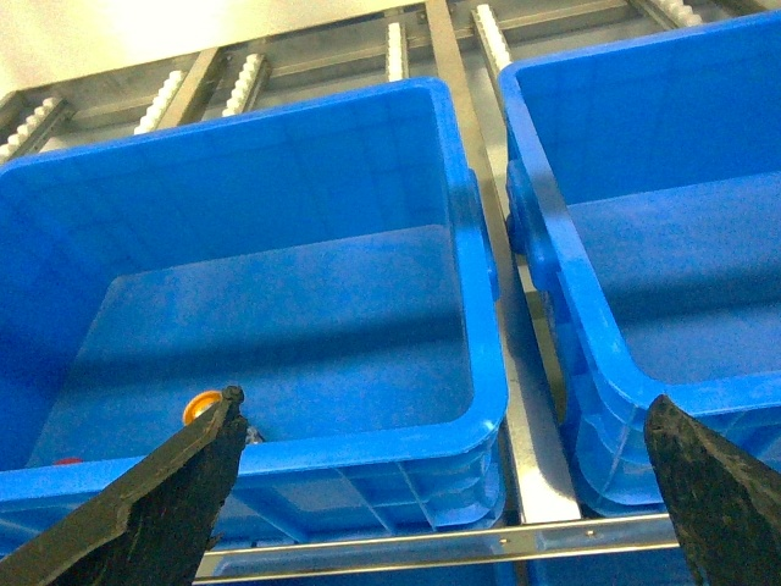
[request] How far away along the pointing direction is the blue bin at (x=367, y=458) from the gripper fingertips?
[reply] ~7.2 cm.
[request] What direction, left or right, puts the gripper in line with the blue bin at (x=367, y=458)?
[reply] Left.
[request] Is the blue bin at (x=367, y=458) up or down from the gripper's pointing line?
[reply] Down.
